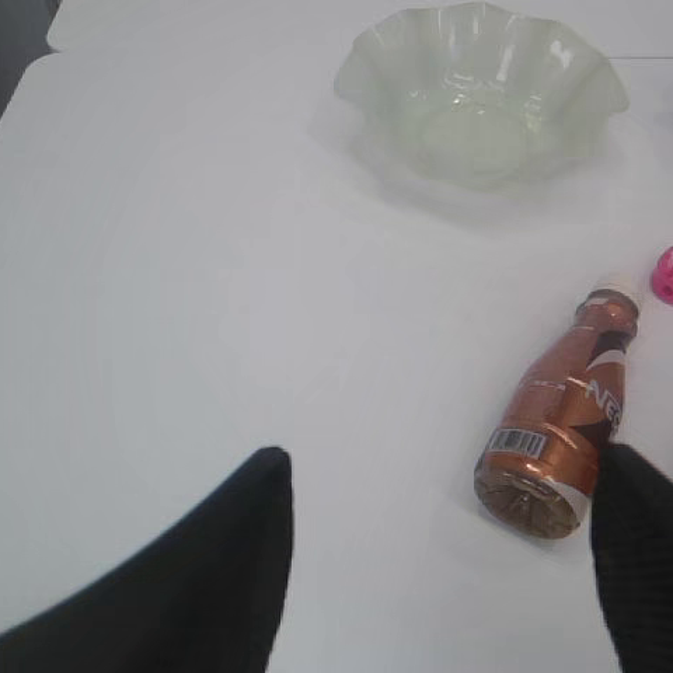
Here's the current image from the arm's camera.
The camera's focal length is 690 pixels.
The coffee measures 52 mm across.
